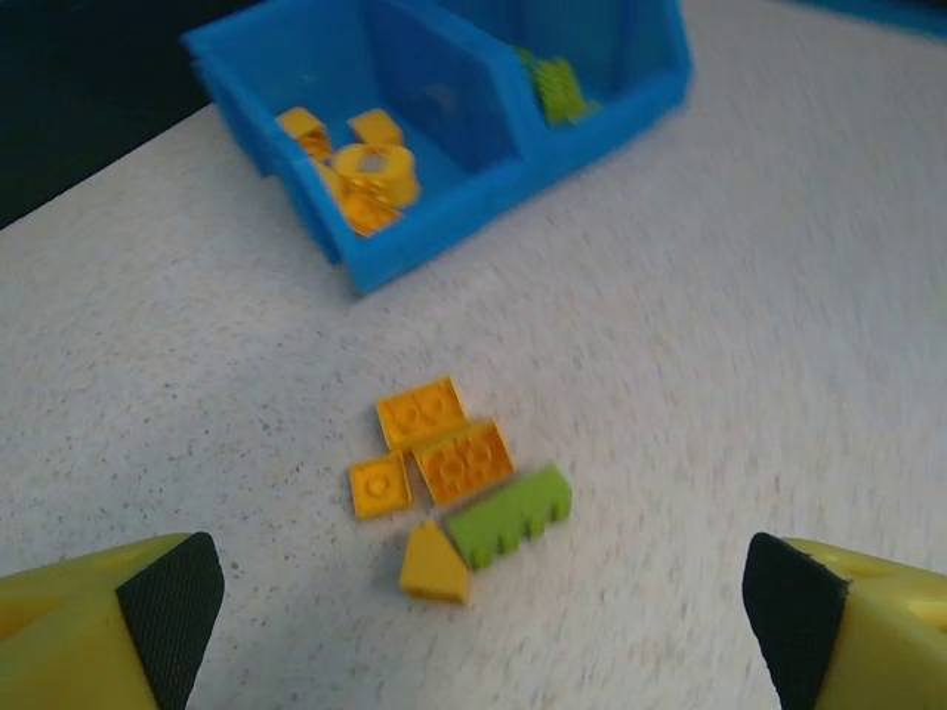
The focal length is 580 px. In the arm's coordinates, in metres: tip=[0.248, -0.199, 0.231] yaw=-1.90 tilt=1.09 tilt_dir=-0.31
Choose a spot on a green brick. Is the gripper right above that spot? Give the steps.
Green brick: pixel (491, 525)
Where the gripper would land: (508, 691)
Gap right in the image ~ -0.006 m
Gap up in the image ~ 0.069 m
Image right, in the arm's axes = (cos(yaw), sin(yaw)) = (cos(-1.90), sin(-1.90)) = (-0.323, -0.946)
Image up, in the arm's axes = (-sin(yaw), cos(yaw)) = (0.946, -0.323)
Move = gap right * image right + gap up * image up = -0.006 * (-0.323, -0.946) + 0.069 * (0.946, -0.323) = (0.067, -0.017) m
New position = tip + move = (0.248, -0.199) + (0.067, -0.017) = (0.315, -0.216) m
Distance to move = sqrt(0.067**2 + (-0.017)**2) = 0.069 m
Lined up (within 0.02 m)? 0.069 >= 0.02, so no
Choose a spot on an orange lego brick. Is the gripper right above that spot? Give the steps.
Orange lego brick: pixel (465, 462)
Where the gripper would land: (508, 691)
Gap right in the image ~ -0.020 m
Gap up in the image ~ 0.107 m
Image right, in the arm's axes = (cos(yaw), sin(yaw)) = (cos(-1.90), sin(-1.90)) = (-0.323, -0.946)
Image up, in the arm's axes = (-sin(yaw), cos(yaw)) = (0.946, -0.323)
Move = gap right * image right + gap up * image up = -0.020 * (-0.323, -0.946) + 0.107 * (0.946, -0.323) = (0.108, -0.016) m
New position = tip + move = (0.248, -0.199) + (0.108, -0.016) = (0.356, -0.215) m
Distance to move = sqrt(0.108**2 + (-0.016)**2) = 0.109 m
Lined up (within 0.02 m)? 0.109 >= 0.02, so no
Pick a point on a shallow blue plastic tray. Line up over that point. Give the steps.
Shallow blue plastic tray: pixel (435, 62)
Where the gripper would land: (508, 691)
Gap right in the image ~ -0.041 m
Gap up in the image ~ 0.399 m
Image right, in the arm's axes = (cos(yaw), sin(yaw)) = (cos(-1.90), sin(-1.90)) = (-0.323, -0.946)
Image up, in the arm's axes = (-sin(yaw), cos(yaw)) = (0.946, -0.323)
Move = gap right * image right + gap up * image up = -0.041 * (-0.323, -0.946) + 0.399 * (0.946, -0.323) = (0.391, -0.090) m
New position = tip + move = (0.248, -0.199) + (0.391, -0.090) = (0.639, -0.289) m
Distance to move = sqrt(0.391**2 + (-0.090)**2) = 0.401 m
Already lined up (within 0.02 m)? 0.401 >= 0.02, so no
